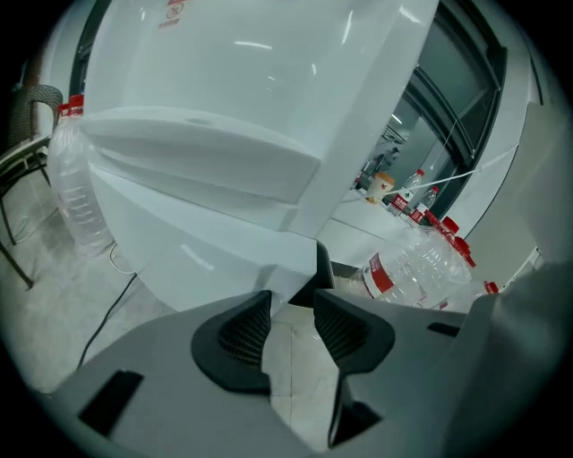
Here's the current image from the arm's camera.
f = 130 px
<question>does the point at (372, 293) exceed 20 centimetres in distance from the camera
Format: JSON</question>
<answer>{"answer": true}</answer>
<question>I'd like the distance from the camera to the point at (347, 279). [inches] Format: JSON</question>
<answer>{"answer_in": 25.1}</answer>
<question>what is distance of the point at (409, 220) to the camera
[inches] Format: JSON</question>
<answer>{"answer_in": 20.1}</answer>
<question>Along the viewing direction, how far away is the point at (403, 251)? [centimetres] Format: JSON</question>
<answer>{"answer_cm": 40.6}</answer>
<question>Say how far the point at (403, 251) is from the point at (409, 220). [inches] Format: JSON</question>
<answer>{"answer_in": 8.6}</answer>
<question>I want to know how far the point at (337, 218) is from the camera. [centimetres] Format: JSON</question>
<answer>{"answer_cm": 45.2}</answer>
